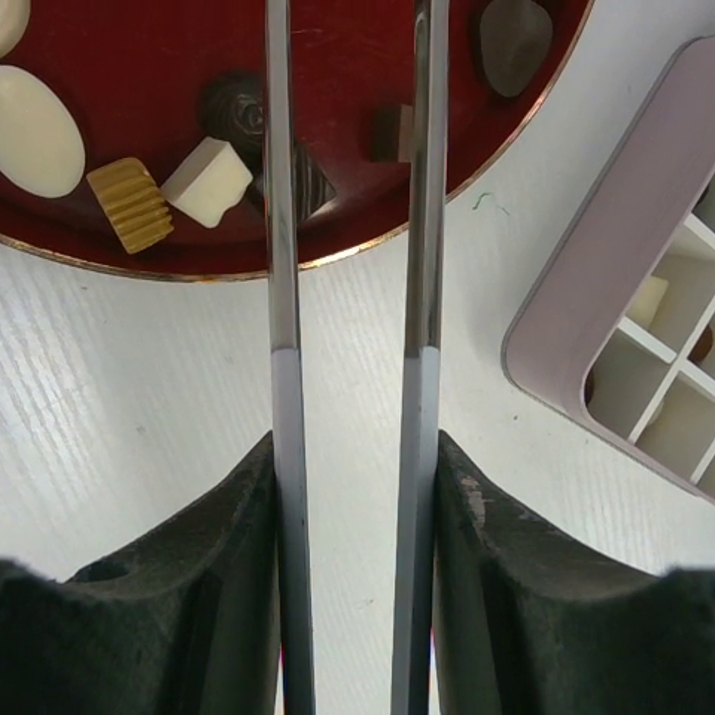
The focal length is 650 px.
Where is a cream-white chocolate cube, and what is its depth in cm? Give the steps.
Position in the image: (209, 182)
Opposite edges: (183, 212), (236, 152)
Apparent size = √((236 − 183)² + (212 − 152)²) = 80 px
Real size ≈ 2.6 cm
Depth = focal length × real size / apparent size = 650 × 2.6 / 80 = 21.1 cm
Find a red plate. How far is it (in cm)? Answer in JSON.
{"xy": [125, 55], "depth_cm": 21.3}
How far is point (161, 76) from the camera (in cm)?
21.8
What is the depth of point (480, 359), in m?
0.293
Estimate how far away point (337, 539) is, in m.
0.293
